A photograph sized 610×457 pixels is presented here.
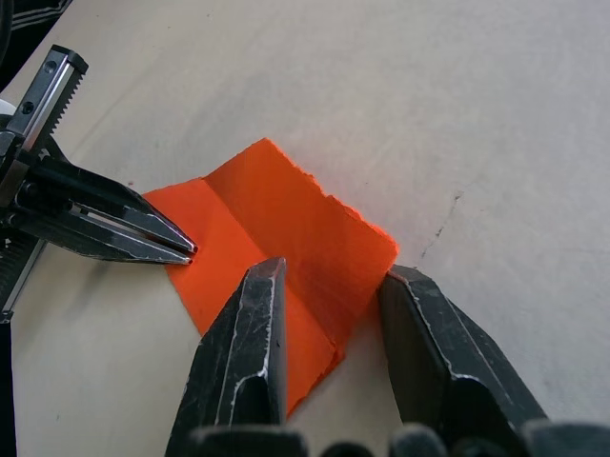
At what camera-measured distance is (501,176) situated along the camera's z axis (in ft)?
0.338

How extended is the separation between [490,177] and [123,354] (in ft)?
0.512

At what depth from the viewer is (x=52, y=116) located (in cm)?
16.2

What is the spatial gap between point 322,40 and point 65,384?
19.7 centimetres

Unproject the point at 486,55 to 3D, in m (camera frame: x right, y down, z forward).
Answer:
(0.060, -0.056, 0.121)

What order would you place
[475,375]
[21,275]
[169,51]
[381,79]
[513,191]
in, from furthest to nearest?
[169,51] → [21,275] → [381,79] → [513,191] → [475,375]

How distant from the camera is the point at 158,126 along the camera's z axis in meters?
0.221

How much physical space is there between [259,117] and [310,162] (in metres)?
0.045

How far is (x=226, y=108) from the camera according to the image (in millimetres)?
190

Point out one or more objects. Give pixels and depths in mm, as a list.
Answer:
- sheet [276, 220]: 133 mm

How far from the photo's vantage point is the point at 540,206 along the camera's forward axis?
0.311ft

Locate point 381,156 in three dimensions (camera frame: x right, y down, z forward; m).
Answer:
(0.026, -0.024, 0.127)

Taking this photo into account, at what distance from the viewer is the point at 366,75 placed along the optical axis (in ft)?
0.480

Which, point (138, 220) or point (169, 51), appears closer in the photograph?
point (138, 220)

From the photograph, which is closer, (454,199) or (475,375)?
(475,375)

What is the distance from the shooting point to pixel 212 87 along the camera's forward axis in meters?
0.207

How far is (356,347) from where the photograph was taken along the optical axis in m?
0.097

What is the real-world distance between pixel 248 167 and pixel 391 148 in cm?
6.0
